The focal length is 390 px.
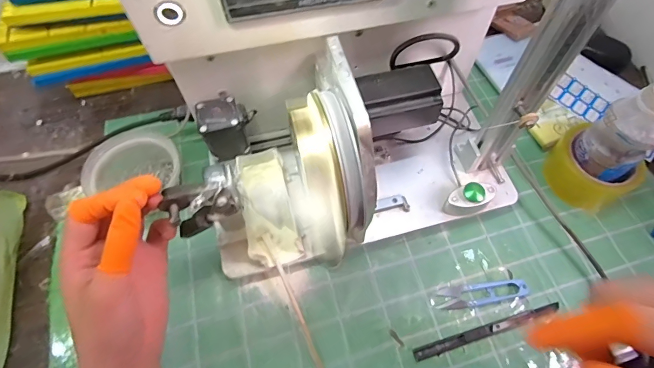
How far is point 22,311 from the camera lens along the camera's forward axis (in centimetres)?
42.4

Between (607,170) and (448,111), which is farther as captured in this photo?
(448,111)

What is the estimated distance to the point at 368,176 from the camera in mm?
293

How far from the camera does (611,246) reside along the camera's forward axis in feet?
1.436

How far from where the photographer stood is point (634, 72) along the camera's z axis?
558 millimetres

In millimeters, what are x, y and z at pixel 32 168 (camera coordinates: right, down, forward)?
(-362, -21, 504)

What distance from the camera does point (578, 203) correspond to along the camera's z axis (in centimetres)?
46.1

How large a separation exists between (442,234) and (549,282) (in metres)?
0.126

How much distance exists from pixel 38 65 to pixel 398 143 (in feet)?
1.474

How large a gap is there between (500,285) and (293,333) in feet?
0.752

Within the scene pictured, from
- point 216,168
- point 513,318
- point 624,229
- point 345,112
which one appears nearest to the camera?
point 345,112

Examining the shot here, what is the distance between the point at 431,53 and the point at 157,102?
1.250ft

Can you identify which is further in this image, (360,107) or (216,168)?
(216,168)

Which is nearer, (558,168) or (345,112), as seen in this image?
(345,112)

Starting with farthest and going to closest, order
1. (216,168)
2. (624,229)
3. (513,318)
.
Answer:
(624,229) → (513,318) → (216,168)

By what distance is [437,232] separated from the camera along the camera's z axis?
0.455 meters

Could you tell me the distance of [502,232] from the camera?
0.454 m

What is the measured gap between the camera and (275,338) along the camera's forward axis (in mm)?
408

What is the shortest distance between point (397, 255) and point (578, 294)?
0.199 meters

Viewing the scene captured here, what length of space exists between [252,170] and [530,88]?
30.8cm

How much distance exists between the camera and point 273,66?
1.376ft

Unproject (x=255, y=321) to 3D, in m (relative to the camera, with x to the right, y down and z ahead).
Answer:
(-0.072, 0.140, 0.414)

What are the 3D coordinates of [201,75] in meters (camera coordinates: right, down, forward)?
(-0.129, -0.113, 0.403)
